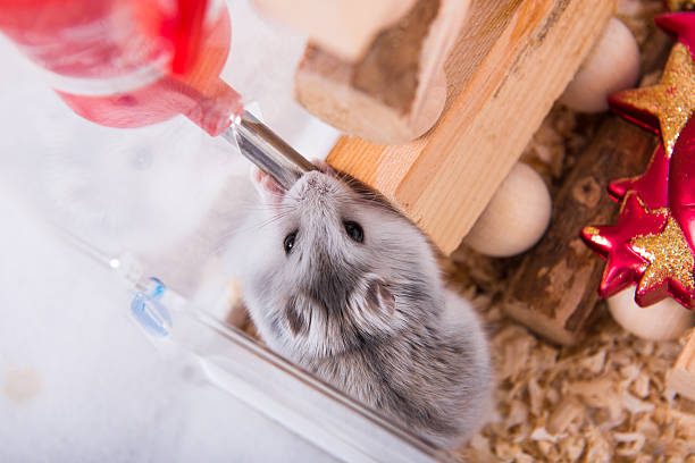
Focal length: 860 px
teleop here, will the hamster @ [363, 304] fit between the pads at 30 mm open?
[A] Yes
[B] No
[B] No
Planning a pinch grasp on the blue plastic clip: how wide is it, in millimetres?
10 mm
Which is larger when measured along its greatest length, the white round object @ [604, 70] or the hamster @ [363, 304]?
[A] the white round object
[B] the hamster
[B] the hamster
I'd like the distance from the camera to the hamster @ [363, 304].
[A] 120 mm
[B] 228 mm
[B] 228 mm
The red star ornament @ [620, 244] and the wooden block @ [562, 250]: which of them is farther from the lens?
[A] the wooden block
[B] the red star ornament
[A] the wooden block
Where along the depth axis is the white round object @ [604, 70], counting from the camera?
[A] 562 mm
[B] 60 mm
[C] 267 mm
[D] 127 mm
[C] 267 mm
Report the longest visible dimension of the blue plastic clip.
[A] 17 mm
[B] 43 mm
[C] 27 mm
[A] 17 mm
